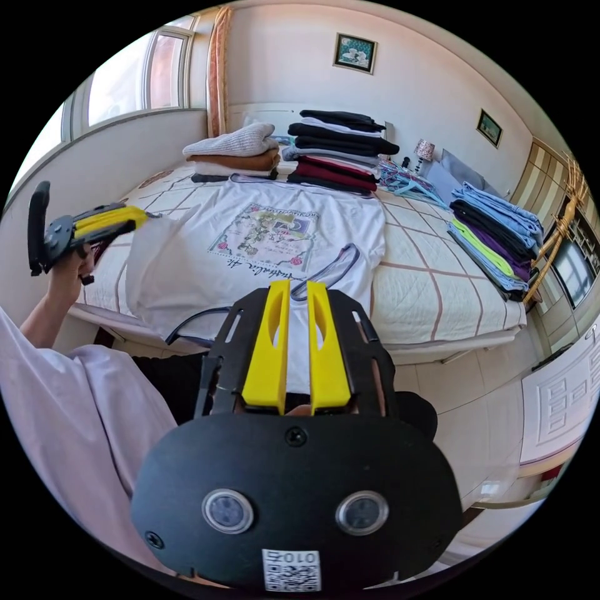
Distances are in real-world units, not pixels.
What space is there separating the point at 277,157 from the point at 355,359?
0.814m

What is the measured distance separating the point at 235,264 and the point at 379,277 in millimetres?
265

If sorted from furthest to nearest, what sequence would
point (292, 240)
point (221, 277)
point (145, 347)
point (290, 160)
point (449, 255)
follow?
point (145, 347)
point (290, 160)
point (449, 255)
point (292, 240)
point (221, 277)

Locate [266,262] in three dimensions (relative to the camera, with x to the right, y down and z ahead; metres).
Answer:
(-0.055, -0.077, 0.301)

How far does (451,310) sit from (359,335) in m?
0.386

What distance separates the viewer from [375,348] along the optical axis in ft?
0.248

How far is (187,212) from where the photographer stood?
37.4 cm

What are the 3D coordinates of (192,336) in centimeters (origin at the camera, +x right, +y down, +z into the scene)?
(-19.8, 5.8, 29.3)

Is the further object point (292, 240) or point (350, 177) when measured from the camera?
point (350, 177)

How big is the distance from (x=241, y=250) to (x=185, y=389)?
0.821 ft

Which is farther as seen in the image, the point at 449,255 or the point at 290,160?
the point at 290,160

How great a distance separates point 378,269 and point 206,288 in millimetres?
322

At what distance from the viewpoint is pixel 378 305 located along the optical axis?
293 millimetres

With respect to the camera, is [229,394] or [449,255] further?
[449,255]

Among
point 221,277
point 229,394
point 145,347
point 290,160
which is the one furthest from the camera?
point 145,347

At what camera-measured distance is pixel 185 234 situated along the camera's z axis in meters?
0.323

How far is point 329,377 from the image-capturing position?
66 mm

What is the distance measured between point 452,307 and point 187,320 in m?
0.555

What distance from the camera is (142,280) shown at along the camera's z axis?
27.0 cm

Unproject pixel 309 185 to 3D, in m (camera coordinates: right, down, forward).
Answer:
(0.039, -0.414, 0.521)

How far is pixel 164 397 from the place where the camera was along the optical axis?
171 millimetres

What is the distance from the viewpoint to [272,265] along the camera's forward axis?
29.8 centimetres

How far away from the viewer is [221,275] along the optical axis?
0.285 m
